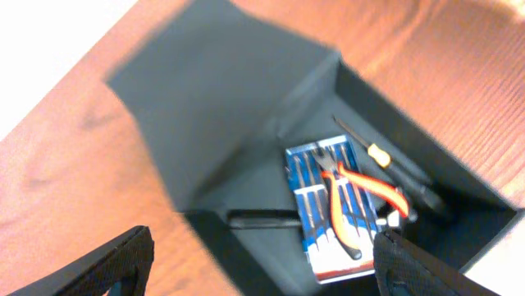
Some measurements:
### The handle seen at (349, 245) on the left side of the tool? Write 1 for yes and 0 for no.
0

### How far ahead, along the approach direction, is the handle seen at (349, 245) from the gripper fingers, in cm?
11 cm

